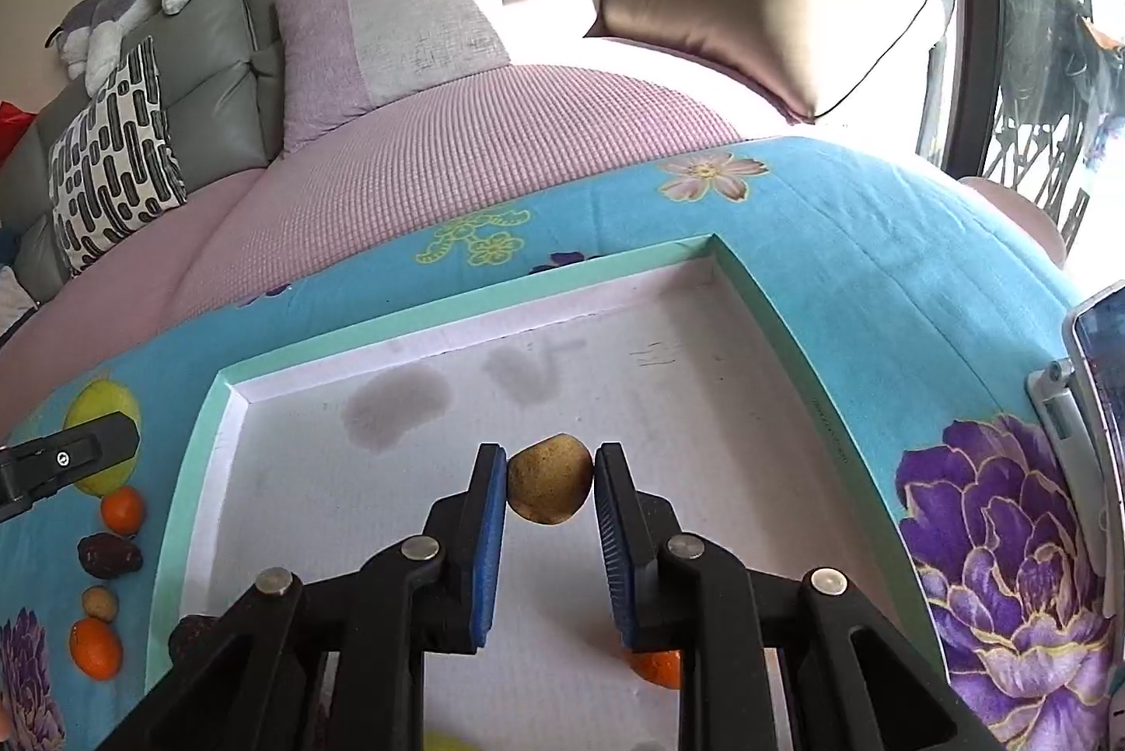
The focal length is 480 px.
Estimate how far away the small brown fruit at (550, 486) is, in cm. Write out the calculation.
Physical size: about 2.3 cm
Endpoints: (550, 438), (550, 524)
Apparent size = 524 - 438 = 86 px
Depth = focal length * physical size / apparent size = 480 * 2.3 / 86 = 12.8 cm
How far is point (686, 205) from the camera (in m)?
0.29
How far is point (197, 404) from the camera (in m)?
0.27
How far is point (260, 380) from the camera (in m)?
0.24
